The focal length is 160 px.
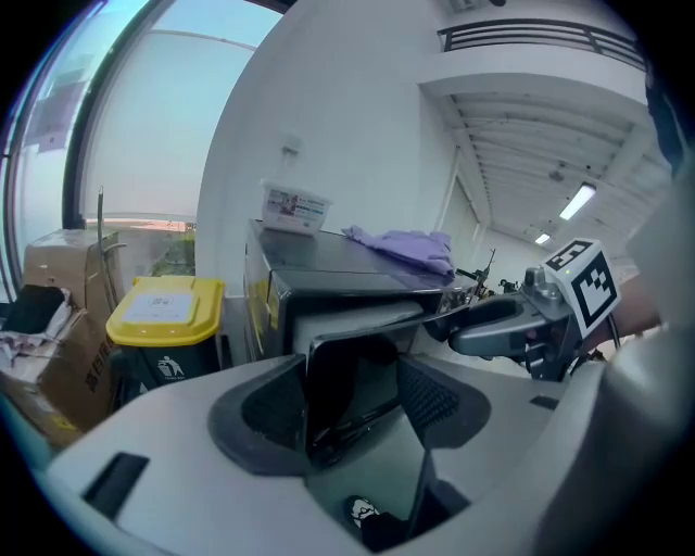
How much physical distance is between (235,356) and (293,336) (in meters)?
1.007

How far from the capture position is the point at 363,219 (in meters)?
1.135

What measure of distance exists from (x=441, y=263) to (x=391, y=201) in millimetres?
1112

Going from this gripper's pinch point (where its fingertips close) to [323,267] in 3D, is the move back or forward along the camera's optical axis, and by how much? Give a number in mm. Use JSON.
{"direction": "forward", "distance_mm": 22}

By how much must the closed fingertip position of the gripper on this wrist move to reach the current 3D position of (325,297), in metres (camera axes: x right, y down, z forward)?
(-0.023, -0.040, -0.010)

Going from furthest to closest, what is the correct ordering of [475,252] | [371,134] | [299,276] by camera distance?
[475,252] → [371,134] → [299,276]

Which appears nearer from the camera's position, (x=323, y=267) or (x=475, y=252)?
(x=323, y=267)

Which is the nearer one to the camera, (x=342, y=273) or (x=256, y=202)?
(x=342, y=273)

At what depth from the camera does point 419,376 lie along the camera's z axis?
67 millimetres

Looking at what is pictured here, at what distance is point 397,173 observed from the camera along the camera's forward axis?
3.836 feet

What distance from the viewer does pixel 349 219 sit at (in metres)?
1.062

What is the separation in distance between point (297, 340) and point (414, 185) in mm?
1666

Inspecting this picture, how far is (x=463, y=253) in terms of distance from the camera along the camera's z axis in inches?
156.83

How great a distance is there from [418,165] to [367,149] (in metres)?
0.665

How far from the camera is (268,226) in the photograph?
30.5 centimetres

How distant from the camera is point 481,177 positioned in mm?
2311

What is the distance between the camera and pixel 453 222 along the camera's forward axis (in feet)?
8.868

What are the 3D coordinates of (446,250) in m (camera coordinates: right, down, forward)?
(0.225, -0.060, 0.344)

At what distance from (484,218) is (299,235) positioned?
5784 millimetres

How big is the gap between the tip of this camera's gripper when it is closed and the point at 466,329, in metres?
0.117

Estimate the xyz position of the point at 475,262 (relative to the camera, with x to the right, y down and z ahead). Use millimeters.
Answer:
(4080, -448, 4561)

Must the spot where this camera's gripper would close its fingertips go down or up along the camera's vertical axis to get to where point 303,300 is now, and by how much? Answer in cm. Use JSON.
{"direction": "up", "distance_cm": 3.9}

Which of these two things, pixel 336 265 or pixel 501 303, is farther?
pixel 501 303

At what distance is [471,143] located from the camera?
160.8 cm

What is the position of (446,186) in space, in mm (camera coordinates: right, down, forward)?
(1255, -1164, 1779)

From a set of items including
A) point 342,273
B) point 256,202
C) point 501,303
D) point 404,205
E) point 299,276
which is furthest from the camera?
point 404,205

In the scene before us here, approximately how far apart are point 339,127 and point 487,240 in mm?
5698
